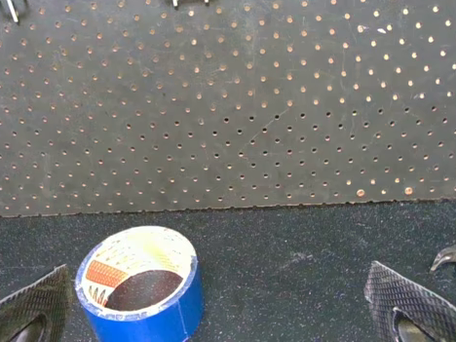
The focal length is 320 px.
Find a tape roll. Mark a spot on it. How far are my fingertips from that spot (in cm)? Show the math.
Where the fingertips would meet: at (220, 267), depth ≈ 9.9 cm
Tape roll: at (137, 277), depth ≈ 30.7 cm
Forward = object depth − fingertip depth = 30.7 − 9.9 = 20.8 cm
Right of the fingertips ≈ -7.9 cm
Down from the fingertips ≈ 7.3 cm
Distance = √(forward² + right² + down²) = √(20.8² + (-7.9)² + 7.3²) = 23.4 cm
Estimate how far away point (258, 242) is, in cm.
32.6
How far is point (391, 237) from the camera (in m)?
0.315
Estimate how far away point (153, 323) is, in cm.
21.8
